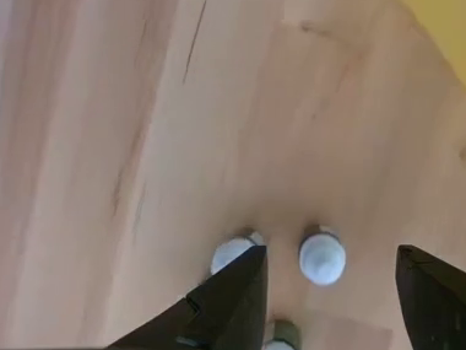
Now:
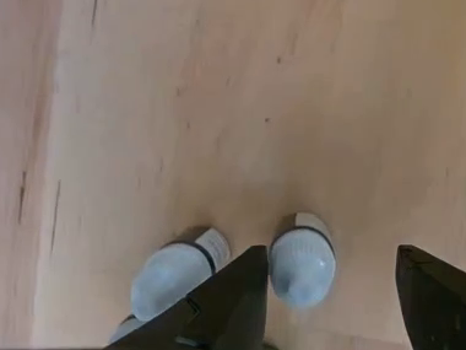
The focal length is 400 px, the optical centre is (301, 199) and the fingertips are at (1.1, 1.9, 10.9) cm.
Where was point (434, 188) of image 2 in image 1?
[419, 214]
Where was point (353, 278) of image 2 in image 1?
[357, 274]
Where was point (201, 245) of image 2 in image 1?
[253, 239]
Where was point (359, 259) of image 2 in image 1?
[363, 259]
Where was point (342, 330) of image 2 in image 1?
[345, 315]
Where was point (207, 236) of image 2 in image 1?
[255, 235]
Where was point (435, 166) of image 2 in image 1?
[420, 199]
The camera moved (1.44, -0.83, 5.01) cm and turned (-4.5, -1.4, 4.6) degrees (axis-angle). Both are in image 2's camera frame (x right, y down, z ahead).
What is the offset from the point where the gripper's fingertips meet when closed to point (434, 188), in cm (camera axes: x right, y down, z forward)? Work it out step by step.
Same point in image 1: (419, 214)
Lens distortion: small
With the camera's turn undone = (419, 214) rotated by (4.5, 1.4, -4.6) degrees = (429, 173)
Disparity in y = 173 - 188 = -15 px
Pixels from centre = 173 - 199 = -26 px
Depth = (focal length * move down - pixels from centre * move ahead) / disparity = (400 * (-0.83) - (-26) * 5.01) / (-15) = (-332 - (-130.26)) / (-15) = -201.74 / (-15) = 13.4 cm
Right of the camera = (x - centre x) * depth / focal length = (434 - 301) * 13.4 / 400 = 4.5 cm
Down from the camera = (y - centre y) * depth / focal length = (188 - 199) * 13.4 / 400 = -0.4 cm
Offset = (right, down, depth) - fingertips = (4.5, -0.4, 13.4) - (1.1, 1.9, 10.9) = (3.4, -2.3, 2.5) cm
Between the fingers? no
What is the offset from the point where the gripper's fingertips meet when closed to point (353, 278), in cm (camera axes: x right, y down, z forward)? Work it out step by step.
Same point in image 1: (357, 274)
Lens distortion: small
With the camera's turn undone = (357, 274) rotated by (4.5, 1.4, -4.6) degrees = (371, 237)
Disparity in y = 237 - 278 = -41 px
Pixels from centre = 237 - 199 = 38 px
Depth = (focal length * move down - pixels from centre * move ahead) / disparity = (400 * (-0.83) - 38 * 5.01) / (-41) = (-332 - 190.38) / (-41) = -522.38 / (-41) = 12.7 cm
Right of the camera = (x - centre x) * depth / focal length = (353 - 301) * 12.7 / 400 = 1.7 cm
Down from the camera = (y - centre y) * depth / focal length = (278 - 199) * 12.7 / 400 = 2.5 cm
Offset = (right, down, depth) - fingertips = (1.7, 2.5, 12.7) - (1.1, 1.9, 10.9) = (0.6, 0.6, 1.8) cm
Between the fingers? maybe
